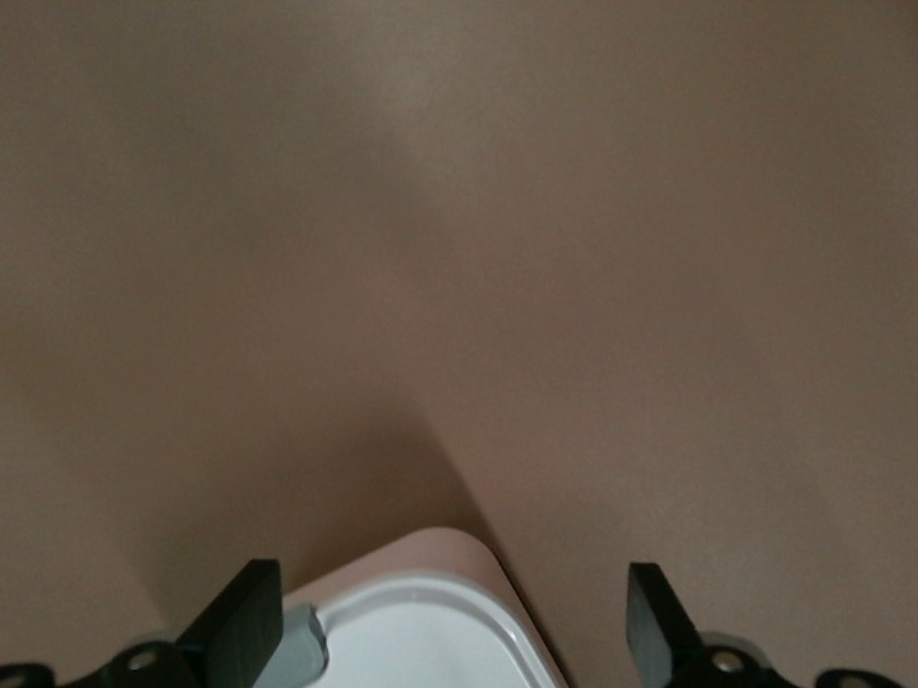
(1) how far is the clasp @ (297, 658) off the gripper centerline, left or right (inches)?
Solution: 3.1 in left to line up with the clasp @ (297, 658).
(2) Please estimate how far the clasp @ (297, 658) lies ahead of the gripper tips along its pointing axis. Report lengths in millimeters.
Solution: Roughly 100 mm ahead of the tips.
